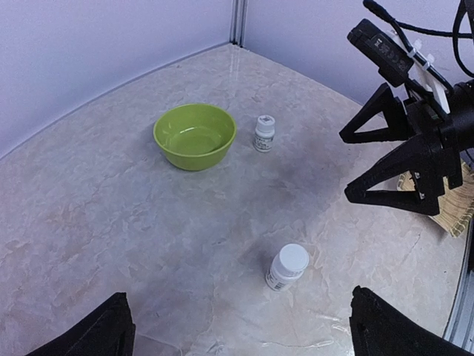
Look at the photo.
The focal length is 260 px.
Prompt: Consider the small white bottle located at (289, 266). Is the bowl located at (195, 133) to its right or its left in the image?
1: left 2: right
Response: 1

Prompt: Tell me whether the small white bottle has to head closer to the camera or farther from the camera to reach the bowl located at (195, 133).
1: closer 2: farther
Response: 2

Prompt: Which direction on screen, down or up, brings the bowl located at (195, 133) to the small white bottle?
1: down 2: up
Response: 1

